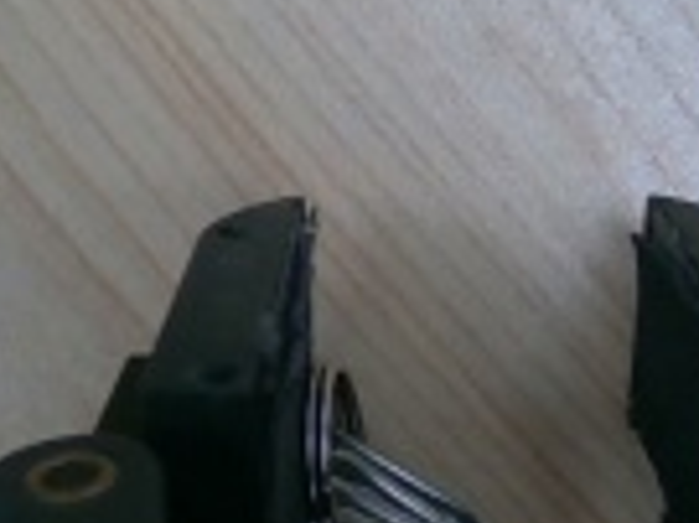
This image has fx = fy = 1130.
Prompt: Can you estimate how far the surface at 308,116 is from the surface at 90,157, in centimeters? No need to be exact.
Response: 2 centimeters

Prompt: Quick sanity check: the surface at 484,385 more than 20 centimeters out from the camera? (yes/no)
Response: no

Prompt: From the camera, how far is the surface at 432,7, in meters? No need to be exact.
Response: 0.11 meters

